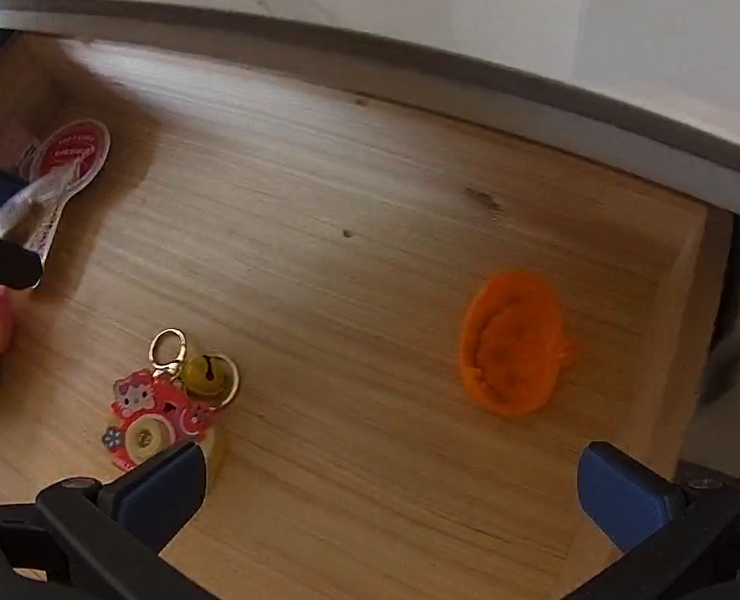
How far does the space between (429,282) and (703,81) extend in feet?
0.63

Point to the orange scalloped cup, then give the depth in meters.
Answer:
(507, 352), 0.273 meters

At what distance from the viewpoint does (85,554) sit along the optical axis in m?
0.07

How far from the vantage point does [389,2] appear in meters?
0.14

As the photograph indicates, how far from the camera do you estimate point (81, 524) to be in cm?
7.4

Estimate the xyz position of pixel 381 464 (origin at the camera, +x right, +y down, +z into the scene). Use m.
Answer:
(0.005, 0.075, 0.270)

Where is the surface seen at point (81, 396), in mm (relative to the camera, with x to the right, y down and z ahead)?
(-166, 54, 317)

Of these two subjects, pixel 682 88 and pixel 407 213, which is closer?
pixel 682 88

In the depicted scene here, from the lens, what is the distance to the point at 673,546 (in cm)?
6.9

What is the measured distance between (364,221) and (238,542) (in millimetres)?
176

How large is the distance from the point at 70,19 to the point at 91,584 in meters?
0.18

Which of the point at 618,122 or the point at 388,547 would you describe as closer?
the point at 618,122

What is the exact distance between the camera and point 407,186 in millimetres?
320

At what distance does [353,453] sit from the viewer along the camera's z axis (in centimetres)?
27.5

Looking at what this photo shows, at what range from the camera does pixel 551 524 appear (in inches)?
9.76

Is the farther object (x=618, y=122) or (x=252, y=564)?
(x=252, y=564)

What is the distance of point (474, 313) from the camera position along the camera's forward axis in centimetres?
27.7

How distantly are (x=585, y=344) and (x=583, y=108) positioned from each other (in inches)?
6.94
